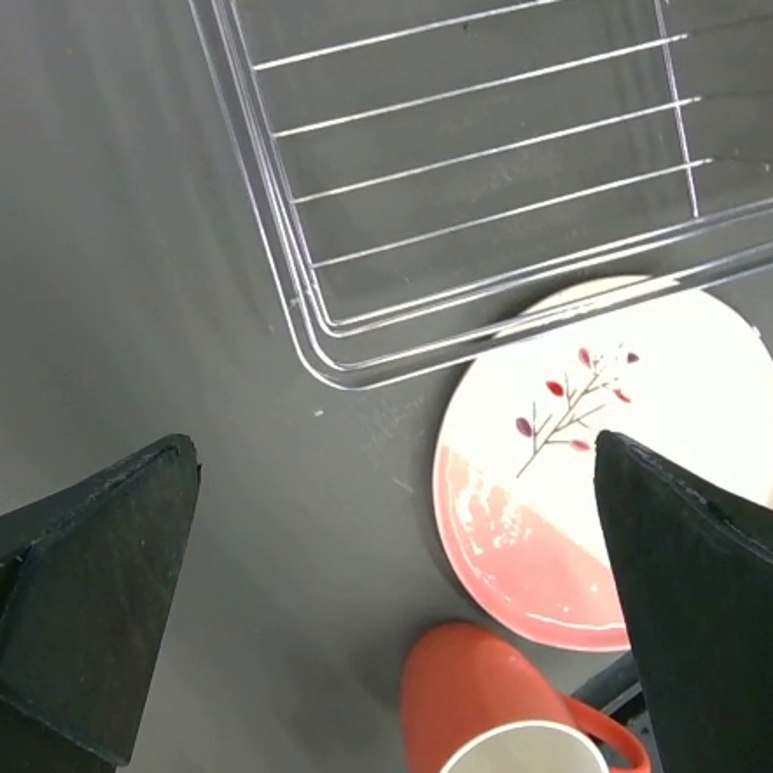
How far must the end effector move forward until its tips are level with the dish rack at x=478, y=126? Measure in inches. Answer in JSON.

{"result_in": 9.0}

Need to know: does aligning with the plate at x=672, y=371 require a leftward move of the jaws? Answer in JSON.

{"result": false}

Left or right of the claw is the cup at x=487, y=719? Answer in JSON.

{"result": "right"}

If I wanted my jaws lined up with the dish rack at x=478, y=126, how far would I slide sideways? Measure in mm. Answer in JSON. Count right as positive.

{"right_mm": 42}

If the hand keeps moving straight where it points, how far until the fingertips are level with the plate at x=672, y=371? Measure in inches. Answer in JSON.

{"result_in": 6.2}

